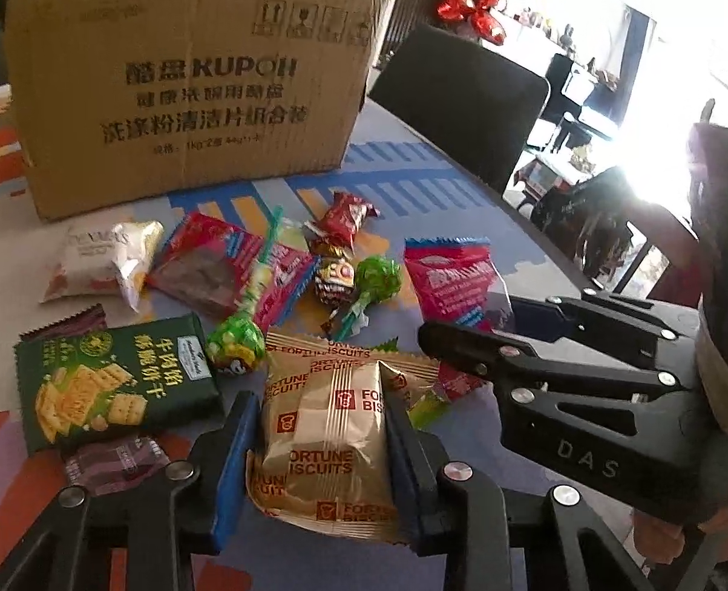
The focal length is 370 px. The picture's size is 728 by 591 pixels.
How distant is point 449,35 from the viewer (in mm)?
673

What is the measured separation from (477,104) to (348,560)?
0.770 meters

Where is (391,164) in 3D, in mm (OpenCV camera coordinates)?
(28, -123, 335)

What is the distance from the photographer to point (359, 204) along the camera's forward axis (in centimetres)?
23.4

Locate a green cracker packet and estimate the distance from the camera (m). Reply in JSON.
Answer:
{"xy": [110, 380], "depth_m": 0.112}

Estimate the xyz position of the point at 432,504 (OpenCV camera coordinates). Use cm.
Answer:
(1.6, 4.3, 6.9)

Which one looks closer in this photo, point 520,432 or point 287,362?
point 520,432

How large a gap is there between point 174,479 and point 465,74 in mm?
827

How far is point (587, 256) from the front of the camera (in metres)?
0.502

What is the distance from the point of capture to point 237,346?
13.8 cm

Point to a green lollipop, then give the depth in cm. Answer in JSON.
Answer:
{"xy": [232, 348], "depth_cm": 13.7}

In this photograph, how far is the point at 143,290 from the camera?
0.164m

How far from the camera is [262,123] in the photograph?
8.61 inches

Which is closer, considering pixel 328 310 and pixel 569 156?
pixel 328 310

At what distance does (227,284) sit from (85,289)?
0.074m

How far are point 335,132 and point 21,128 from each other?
0.698 feet

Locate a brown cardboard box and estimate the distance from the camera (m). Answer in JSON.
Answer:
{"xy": [189, 90], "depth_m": 0.171}

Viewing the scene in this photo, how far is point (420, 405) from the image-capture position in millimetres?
159

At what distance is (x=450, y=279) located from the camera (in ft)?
0.537

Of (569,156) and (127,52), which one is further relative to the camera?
(569,156)

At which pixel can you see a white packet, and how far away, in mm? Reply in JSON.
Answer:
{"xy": [98, 254], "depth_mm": 140}
